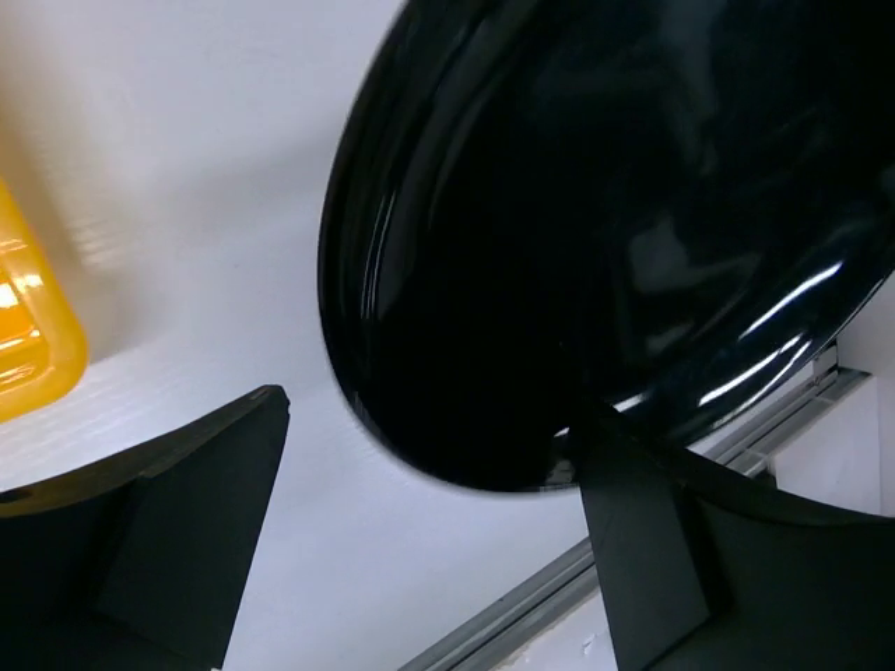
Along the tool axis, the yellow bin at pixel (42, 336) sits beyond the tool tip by 32 mm.
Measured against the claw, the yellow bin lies left.
